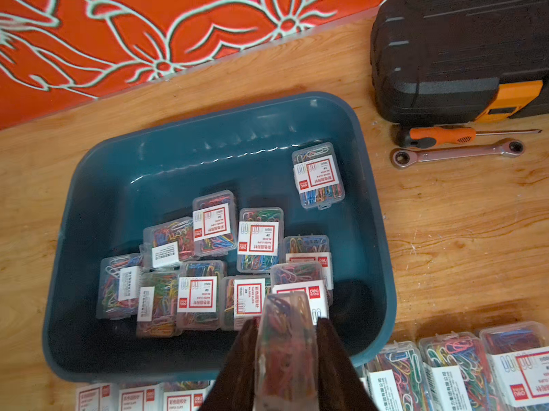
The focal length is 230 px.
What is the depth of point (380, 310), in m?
0.200
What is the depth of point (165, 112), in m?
0.391
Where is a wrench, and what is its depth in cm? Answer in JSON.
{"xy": [509, 147], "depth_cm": 26.2}
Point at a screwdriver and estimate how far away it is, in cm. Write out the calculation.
Position in the image: (419, 137)
Edge pixels: (398, 139), (540, 132)
Size in the image = sqrt((540 - 398)^2 + (139 - 132)^2) = 142 px
Physical size: about 16.1 cm
Distance = focal length * physical size / size in the image = 230 * 16.1 / 142 = 26.1 cm
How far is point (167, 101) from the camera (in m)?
0.397
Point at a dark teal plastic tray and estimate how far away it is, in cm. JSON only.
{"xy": [140, 176], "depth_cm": 34.7}
